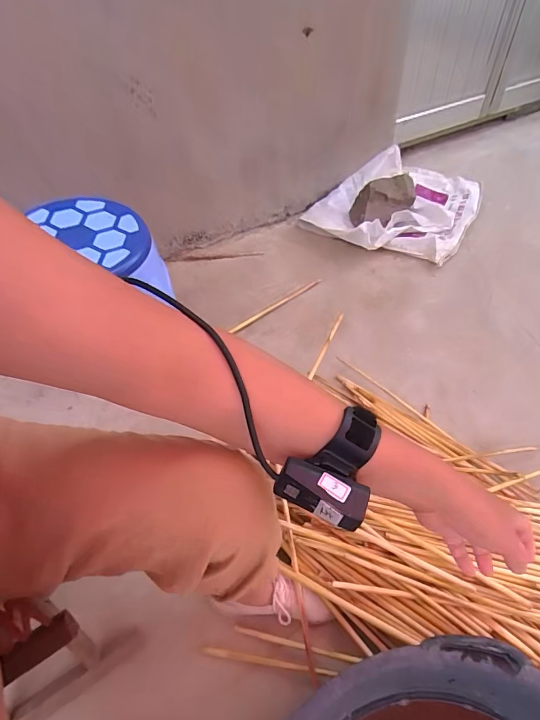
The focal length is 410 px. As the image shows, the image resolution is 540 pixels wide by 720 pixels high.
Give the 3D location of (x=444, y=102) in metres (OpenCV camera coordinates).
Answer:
(0.612, -0.835, 1.520)

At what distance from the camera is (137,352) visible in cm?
25.9

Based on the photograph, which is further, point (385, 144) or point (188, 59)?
point (385, 144)

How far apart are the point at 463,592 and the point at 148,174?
1176 millimetres

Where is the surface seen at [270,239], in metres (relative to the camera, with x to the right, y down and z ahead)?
(0.018, -0.337, 1.339)

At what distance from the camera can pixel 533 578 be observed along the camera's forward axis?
591 mm

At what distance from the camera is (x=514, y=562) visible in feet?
1.031

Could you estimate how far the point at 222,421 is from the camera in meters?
0.310

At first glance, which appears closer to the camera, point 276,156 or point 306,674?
point 306,674

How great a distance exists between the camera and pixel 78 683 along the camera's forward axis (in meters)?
0.579

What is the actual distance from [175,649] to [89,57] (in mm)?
1126

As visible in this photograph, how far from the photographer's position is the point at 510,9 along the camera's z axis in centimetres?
148.9

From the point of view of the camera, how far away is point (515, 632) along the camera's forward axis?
533 millimetres

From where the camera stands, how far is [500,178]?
1503 millimetres

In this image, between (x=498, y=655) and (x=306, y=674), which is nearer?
(x=498, y=655)

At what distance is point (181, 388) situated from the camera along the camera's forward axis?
284 millimetres

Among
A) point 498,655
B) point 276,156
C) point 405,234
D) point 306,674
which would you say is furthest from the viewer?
point 276,156

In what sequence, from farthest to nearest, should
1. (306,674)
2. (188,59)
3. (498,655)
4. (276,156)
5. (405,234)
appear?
(276,156) > (405,234) > (188,59) > (306,674) > (498,655)

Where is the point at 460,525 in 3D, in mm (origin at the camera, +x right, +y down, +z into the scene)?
(161, 140, 305)

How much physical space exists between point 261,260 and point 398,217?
422 mm

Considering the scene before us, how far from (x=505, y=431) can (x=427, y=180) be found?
935mm

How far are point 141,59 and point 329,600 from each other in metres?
1.095

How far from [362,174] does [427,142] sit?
38.8 cm
